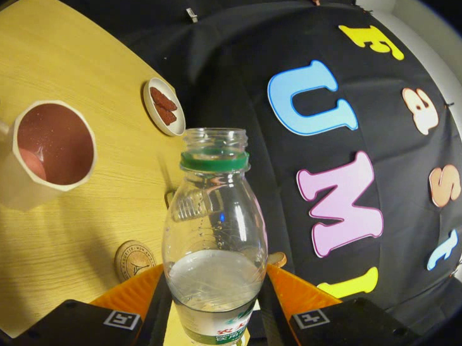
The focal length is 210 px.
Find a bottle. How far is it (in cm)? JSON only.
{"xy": [214, 241], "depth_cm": 9.4}
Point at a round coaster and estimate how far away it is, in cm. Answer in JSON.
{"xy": [134, 259], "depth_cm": 28.9}
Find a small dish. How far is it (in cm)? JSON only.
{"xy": [164, 106], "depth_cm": 59.0}
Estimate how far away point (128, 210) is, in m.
0.350
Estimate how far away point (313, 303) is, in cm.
7.7
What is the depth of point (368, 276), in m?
0.559
